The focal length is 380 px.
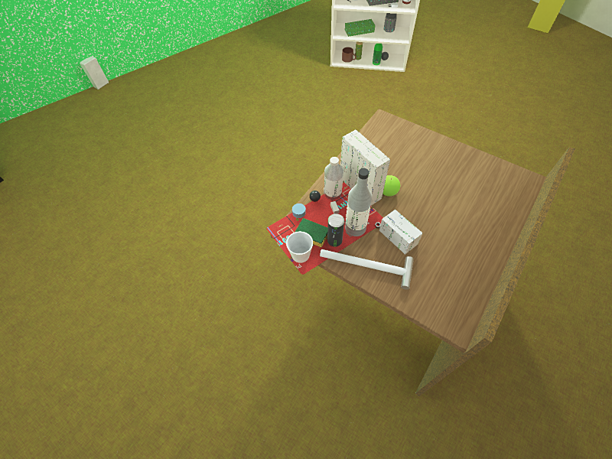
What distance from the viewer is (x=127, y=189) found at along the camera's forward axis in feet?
7.858

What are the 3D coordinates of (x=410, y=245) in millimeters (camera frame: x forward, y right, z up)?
(1260, 350, -55)

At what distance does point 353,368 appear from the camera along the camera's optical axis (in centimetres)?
176.3

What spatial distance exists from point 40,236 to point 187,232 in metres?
0.868

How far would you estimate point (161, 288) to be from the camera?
79.36 inches

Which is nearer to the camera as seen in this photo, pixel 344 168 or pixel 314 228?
pixel 314 228

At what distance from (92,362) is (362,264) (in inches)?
56.76

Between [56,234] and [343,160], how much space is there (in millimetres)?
1845

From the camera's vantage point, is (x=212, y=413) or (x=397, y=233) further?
(x=212, y=413)

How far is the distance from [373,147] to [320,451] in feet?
4.156

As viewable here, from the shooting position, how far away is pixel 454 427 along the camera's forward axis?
161.9cm

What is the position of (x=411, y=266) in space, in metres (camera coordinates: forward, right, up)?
(1.240, 0.347, -0.122)

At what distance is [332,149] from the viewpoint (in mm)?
2528

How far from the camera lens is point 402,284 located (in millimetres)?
1211

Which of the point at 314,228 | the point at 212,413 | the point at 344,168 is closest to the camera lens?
the point at 314,228

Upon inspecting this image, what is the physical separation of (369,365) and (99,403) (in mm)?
1252

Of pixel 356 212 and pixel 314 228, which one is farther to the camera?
pixel 314 228

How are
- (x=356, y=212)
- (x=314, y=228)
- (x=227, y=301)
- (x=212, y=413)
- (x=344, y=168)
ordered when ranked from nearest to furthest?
1. (x=356, y=212)
2. (x=314, y=228)
3. (x=344, y=168)
4. (x=212, y=413)
5. (x=227, y=301)

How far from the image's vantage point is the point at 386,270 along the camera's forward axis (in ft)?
4.077

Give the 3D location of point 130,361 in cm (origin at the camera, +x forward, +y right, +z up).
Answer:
(181.1, -84.6, -63.6)

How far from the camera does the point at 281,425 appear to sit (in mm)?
1642

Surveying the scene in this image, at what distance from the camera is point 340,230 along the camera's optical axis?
1.230m

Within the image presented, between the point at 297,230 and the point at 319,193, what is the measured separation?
0.177 m
